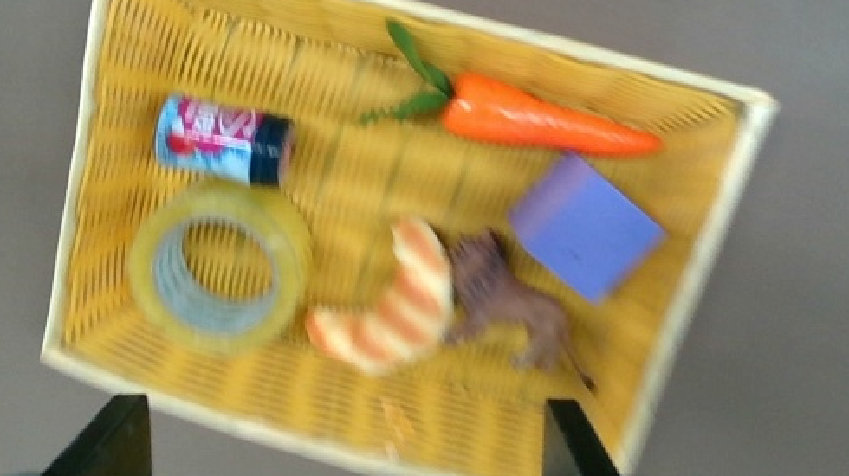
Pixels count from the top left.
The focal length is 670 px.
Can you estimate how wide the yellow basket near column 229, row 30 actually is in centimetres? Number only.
38.5

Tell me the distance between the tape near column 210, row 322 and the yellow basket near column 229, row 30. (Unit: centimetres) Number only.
19.7

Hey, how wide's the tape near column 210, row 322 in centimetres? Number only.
11.3

